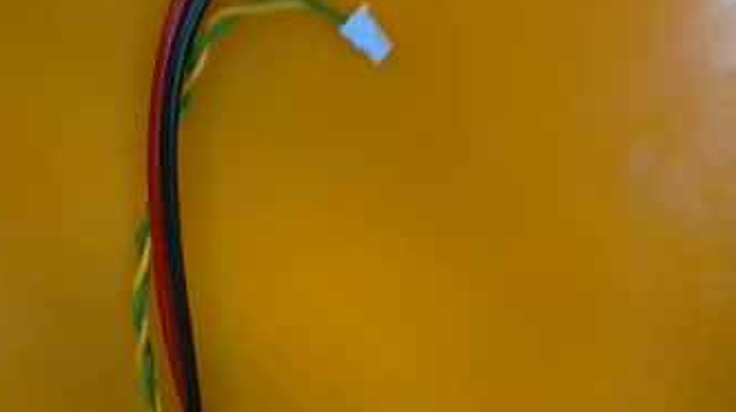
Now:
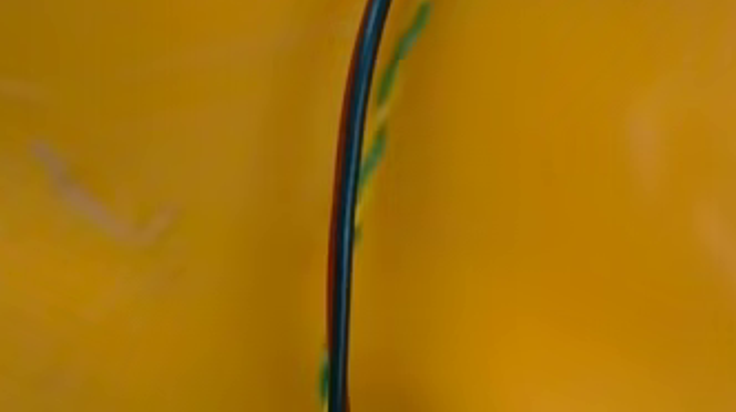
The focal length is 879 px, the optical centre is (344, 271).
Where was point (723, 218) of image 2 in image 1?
[406, 351]
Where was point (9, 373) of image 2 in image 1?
out of view
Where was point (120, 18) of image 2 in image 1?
out of view
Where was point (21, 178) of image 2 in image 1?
out of view
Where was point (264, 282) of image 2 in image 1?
out of view
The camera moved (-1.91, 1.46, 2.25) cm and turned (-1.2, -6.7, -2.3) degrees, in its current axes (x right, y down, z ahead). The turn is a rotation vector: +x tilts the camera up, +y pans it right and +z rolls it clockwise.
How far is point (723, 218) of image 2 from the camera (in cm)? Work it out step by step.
In image 1: (406, 351)
Lens distortion: small
Without the rotation = (406, 351) rotated by (1.2, 6.7, 2.3) degrees = (507, 338)
Parallax in x = 507 − 723 = -216 px
Pixels from centre = 507 − 344 = 163 px
Depth = (focal length × move right − pixels from centre × move ahead) ÷ parallax = (879 × (-1.91) − 163 × 2.25) ÷ (-216) = (-1678.89 − 366.75) ÷ (-216) = -2045.64 ÷ (-216) = 9.5 cm
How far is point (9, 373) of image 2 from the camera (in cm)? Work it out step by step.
In image 1: out of view, so can't triangulate
Estimated depth ≈ 11.6 cm
